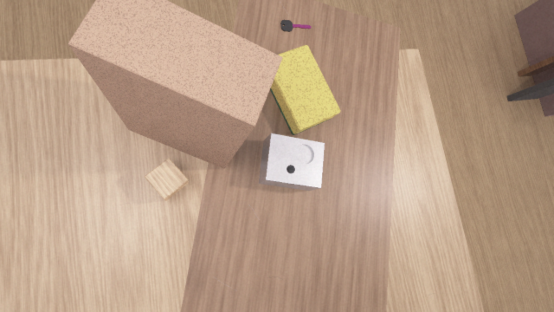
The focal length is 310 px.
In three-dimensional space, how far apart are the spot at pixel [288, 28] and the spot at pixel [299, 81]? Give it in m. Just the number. 0.109
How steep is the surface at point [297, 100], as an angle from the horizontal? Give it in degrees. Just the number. 0
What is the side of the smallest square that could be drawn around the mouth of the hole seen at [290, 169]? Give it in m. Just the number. 0.012
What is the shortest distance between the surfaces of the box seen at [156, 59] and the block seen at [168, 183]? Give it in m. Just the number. 0.019
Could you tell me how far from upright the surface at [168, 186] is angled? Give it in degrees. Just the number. 90
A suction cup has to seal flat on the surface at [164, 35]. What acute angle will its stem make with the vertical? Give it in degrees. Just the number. 0
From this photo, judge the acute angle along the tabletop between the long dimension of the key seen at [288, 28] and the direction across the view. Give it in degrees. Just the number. 6
